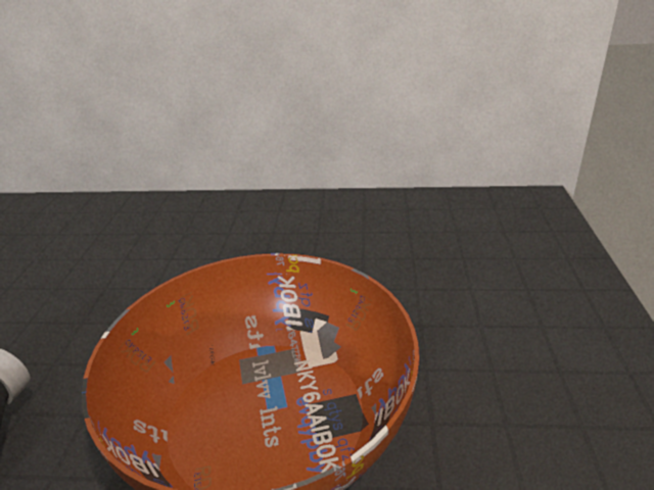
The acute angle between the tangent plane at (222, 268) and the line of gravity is 5 deg.
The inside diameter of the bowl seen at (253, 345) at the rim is 6 in.
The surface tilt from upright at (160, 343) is 28 deg.
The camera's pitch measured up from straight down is 57 deg.
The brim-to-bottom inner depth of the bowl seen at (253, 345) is 2 in.
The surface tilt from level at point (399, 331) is 78 deg.
